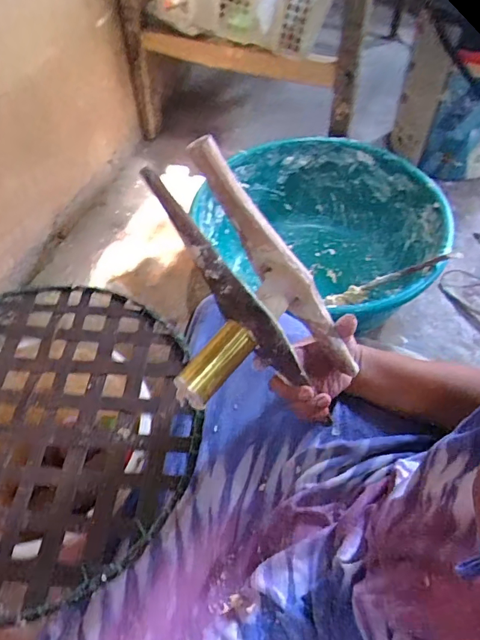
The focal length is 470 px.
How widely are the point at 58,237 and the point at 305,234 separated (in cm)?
52.1

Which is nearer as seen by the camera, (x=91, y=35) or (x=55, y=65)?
(x=55, y=65)

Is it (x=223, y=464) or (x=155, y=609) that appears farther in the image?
(x=223, y=464)

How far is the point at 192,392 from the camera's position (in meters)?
0.393

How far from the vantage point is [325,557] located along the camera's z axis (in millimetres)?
482

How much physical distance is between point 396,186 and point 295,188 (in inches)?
8.12

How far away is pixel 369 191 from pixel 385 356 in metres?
0.506

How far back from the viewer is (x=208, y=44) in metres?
0.957

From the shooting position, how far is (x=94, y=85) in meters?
1.020

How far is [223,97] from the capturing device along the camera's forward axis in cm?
127.8

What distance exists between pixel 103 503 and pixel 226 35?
89.5 cm

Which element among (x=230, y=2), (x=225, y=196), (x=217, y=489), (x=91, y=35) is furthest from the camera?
(x=91, y=35)

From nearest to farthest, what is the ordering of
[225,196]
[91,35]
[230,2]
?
[225,196], [230,2], [91,35]

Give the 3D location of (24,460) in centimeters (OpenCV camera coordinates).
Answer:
(-21.8, 14.2, 47.6)

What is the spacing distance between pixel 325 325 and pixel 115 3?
862mm

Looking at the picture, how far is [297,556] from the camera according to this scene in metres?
0.482

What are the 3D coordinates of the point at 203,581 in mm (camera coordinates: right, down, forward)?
(-39, 276, 495)

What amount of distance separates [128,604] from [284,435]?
9.06 inches

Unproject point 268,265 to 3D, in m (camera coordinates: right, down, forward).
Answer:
(0.026, -0.050, 0.433)

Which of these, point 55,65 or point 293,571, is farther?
point 55,65

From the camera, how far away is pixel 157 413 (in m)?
0.498

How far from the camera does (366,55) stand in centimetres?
135.4

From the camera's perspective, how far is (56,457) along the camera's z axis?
0.479m
